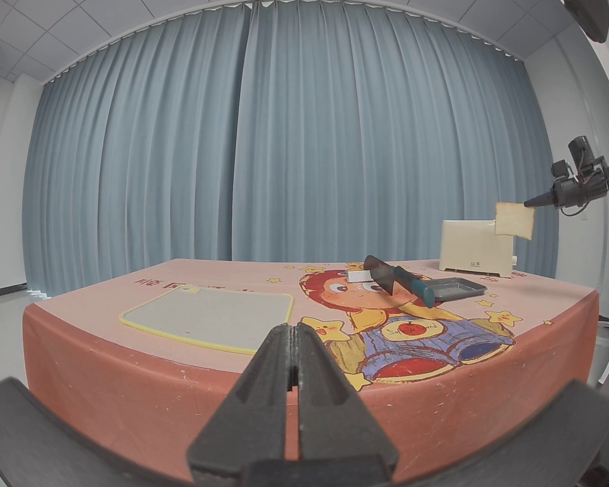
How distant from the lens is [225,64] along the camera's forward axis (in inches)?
42.76

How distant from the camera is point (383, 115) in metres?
1.19

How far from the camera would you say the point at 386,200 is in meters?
1.26

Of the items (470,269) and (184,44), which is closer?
(470,269)

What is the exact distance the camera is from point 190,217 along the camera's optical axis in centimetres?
117.7

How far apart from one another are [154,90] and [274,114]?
105.8cm

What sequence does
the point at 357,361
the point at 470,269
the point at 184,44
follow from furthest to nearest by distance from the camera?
the point at 184,44 > the point at 470,269 > the point at 357,361

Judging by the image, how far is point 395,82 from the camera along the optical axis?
1161mm

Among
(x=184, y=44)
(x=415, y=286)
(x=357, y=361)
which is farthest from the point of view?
(x=184, y=44)

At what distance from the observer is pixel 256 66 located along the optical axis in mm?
1099

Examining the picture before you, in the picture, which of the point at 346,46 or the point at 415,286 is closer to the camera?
the point at 415,286

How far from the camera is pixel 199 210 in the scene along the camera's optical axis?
3.887ft

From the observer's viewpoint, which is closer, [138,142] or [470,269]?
[470,269]

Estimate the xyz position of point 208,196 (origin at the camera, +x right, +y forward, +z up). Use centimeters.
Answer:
(-60.0, 117.7, 28.8)

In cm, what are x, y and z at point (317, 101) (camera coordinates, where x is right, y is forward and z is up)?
(10.3, 116.2, 92.9)

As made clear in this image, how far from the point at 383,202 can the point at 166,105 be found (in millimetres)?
1706

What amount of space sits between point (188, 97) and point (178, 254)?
3.752 ft

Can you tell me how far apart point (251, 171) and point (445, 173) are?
133.9 cm

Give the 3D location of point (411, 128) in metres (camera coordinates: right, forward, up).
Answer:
(0.758, 1.202, 0.777)

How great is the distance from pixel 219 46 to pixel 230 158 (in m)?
1.01

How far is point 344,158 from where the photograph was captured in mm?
1209

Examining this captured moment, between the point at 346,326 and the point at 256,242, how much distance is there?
3.339 feet

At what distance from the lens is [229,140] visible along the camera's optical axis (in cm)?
114.7
